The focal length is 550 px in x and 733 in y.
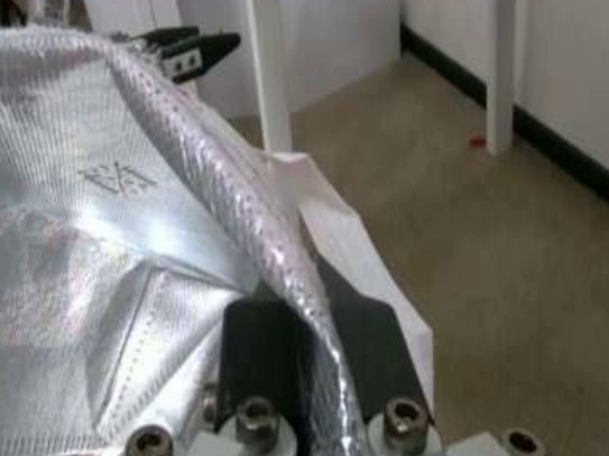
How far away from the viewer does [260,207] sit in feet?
0.407

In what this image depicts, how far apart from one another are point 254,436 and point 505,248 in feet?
3.486

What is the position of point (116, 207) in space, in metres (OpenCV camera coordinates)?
(-0.060, -0.005, 0.168)

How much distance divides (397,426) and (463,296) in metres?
0.976

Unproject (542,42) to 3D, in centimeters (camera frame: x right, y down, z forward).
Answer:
(47.4, -27.9, 115.4)

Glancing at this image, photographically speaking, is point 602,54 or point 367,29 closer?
point 602,54

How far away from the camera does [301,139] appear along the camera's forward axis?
1.427 meters

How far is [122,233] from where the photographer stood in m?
0.175

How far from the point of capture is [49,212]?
173 mm

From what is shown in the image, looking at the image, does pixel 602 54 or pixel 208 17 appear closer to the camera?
pixel 602 54

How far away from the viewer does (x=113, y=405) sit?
0.588ft

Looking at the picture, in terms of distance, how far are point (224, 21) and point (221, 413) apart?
54.19 inches

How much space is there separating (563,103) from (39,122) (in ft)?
3.857

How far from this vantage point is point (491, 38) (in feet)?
3.749

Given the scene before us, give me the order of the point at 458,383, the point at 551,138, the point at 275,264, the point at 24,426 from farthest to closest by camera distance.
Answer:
the point at 551,138 > the point at 458,383 > the point at 24,426 > the point at 275,264

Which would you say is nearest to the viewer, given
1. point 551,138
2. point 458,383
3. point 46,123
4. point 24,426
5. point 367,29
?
point 46,123

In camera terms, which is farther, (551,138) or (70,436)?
(551,138)

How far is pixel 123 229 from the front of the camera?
174 millimetres

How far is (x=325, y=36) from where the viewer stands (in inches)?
57.97

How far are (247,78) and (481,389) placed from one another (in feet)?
2.935

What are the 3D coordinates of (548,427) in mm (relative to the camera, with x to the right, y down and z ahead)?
(365, 226, 840)

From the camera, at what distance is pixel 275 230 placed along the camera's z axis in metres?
0.121
